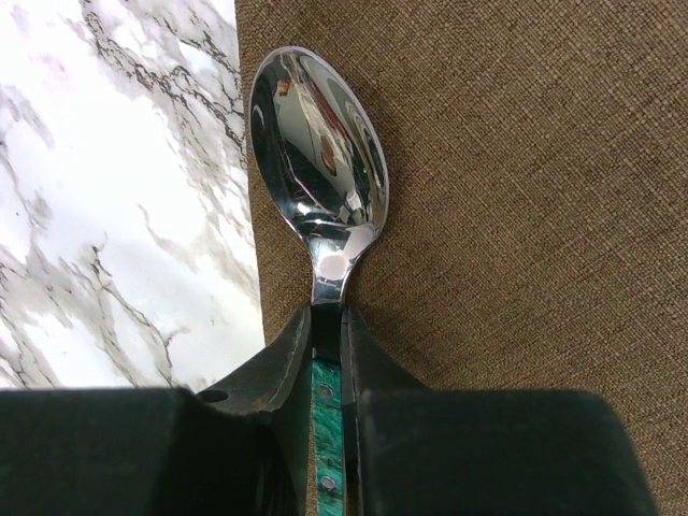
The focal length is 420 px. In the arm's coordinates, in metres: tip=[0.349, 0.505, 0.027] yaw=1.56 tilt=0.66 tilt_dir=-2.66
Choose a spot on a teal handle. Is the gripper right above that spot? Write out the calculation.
Teal handle: at (330, 477)
Spot straight below the gripper: (335, 310)
Offset right in the picture ≈ 0.008 m
Offset up in the picture ≈ -0.048 m
Picture right, in the arm's axes = (cos(yaw), sin(yaw)) = (cos(1.56), sin(1.56)) = (0.011, 1.000)
Picture up, in the arm's axes = (-sin(yaw), cos(yaw)) = (-1.000, 0.011)
Move = offset right * picture right + offset up * picture up = 0.008 * (0.011, 1.000) + (-0.048) * (-1.000, 0.011) = (0.048, 0.007) m
New position = tip + move = (0.349, 0.505) + (0.048, 0.007) = (0.397, 0.512) m
Length of the move = sqrt(0.048^2 + 0.007^2) = 0.049 m
Lined up (within 0.02 m)? 0.049 >= 0.02, so no
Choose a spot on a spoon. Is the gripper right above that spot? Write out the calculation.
Spoon: at (314, 139)
Spot straight below the gripper: (335, 310)
Offset right in the picture ≈ 0.004 m
Offset up in the picture ≈ 0.061 m
Picture right, in the arm's axes = (cos(yaw), sin(yaw)) = (cos(1.56), sin(1.56)) = (0.011, 1.000)
Picture up, in the arm's axes = (-sin(yaw), cos(yaw)) = (-1.000, 0.011)
Move = offset right * picture right + offset up * picture up = 0.004 * (0.011, 1.000) + 0.061 * (-1.000, 0.011) = (-0.061, 0.005) m
New position = tip + move = (0.349, 0.505) + (-0.061, 0.005) = (0.288, 0.510) m
Length of the move = sqrt((-0.061)^2 + 0.005^2) = 0.061 m
Lined up (within 0.02 m)? 0.061 >= 0.02, so no
